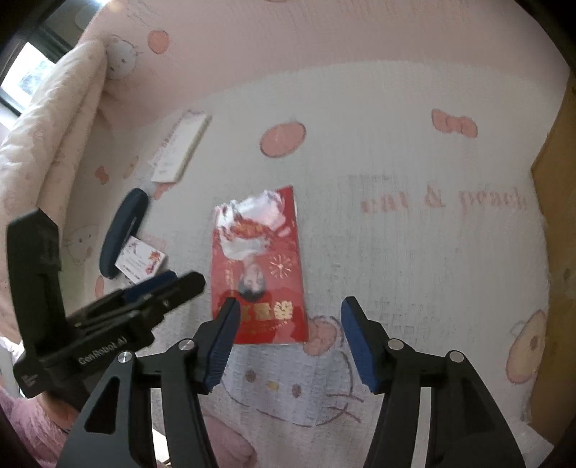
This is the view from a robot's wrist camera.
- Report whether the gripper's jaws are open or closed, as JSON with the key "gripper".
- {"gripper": "open"}
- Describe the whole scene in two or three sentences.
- A black gripper reaches in over a pale, patterned fabric surface. A flat, mostly red rectangular packet lies near the middle, with a dark rounded object, a slim white item and a small white-and-red item to its left. A brown surface shows along the right edge.
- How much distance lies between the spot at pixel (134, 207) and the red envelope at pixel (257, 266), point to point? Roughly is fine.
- Approximately 230 millimetres
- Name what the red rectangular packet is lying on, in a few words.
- A pale patterned fabric
